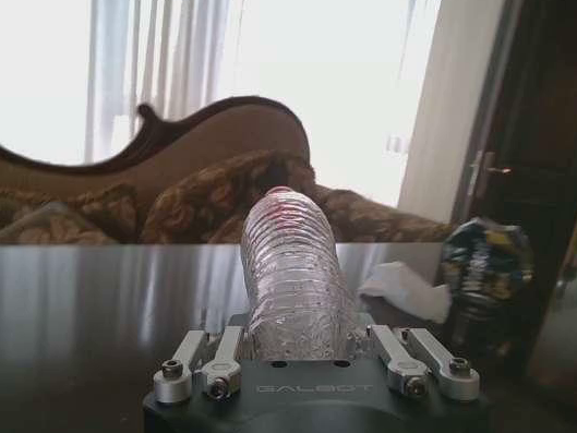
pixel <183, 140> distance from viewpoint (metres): 1.738
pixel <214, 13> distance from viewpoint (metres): 2.269
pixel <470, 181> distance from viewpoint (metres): 2.222
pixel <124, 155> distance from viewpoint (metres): 1.653
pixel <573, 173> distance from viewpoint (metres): 2.417
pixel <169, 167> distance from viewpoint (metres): 1.696
